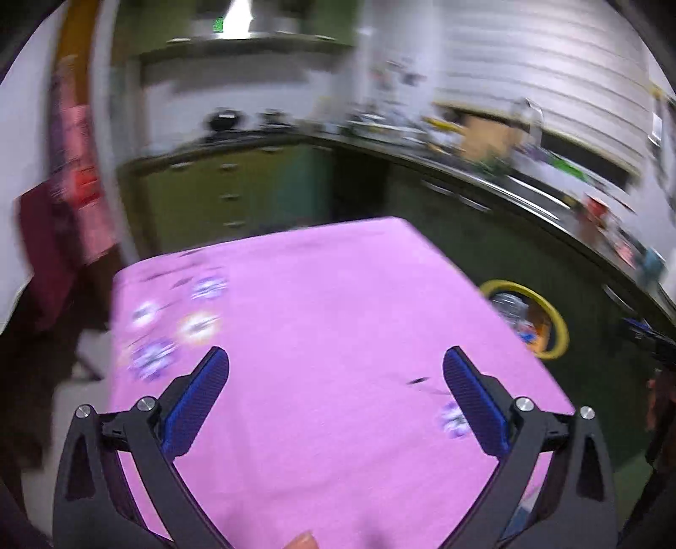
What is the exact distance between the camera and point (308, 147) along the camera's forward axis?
1747mm

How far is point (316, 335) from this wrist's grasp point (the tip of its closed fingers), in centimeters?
20.9

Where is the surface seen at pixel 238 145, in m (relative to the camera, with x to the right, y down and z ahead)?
(-0.651, -0.889, 1.501)

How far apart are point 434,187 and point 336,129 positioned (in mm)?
1308

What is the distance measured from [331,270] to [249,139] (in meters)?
1.546

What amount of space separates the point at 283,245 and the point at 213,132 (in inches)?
66.50

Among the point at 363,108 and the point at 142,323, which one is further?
the point at 363,108

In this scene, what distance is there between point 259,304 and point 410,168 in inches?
37.27

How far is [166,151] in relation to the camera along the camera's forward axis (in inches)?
55.91

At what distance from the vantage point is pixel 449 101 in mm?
1288

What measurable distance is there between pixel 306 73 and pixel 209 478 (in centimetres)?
263.7

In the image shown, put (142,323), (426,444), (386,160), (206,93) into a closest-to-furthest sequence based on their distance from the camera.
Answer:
(426,444) < (142,323) < (386,160) < (206,93)

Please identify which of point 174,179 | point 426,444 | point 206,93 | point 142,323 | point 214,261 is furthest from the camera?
point 206,93

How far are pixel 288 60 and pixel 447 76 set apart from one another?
137.0 cm

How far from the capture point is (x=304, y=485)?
18.1 cm

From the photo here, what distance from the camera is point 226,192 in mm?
1639

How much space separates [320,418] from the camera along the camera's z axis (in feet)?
0.794

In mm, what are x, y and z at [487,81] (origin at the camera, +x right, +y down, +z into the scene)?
(893, -1151, 993)

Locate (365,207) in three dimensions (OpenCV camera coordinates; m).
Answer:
(0.170, -0.396, 1.438)

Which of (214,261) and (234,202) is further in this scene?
(234,202)

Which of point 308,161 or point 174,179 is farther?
point 308,161

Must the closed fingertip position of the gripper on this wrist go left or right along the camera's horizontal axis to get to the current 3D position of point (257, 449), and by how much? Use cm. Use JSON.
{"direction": "left", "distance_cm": 7.7}

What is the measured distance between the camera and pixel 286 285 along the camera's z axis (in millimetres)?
411

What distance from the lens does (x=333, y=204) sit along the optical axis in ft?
5.706

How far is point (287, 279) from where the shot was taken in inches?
16.69

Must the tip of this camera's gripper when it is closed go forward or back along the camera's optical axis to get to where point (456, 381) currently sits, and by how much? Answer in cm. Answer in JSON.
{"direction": "back", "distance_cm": 3.6}

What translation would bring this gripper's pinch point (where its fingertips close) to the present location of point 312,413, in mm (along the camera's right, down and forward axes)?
(-24, 108, 115)
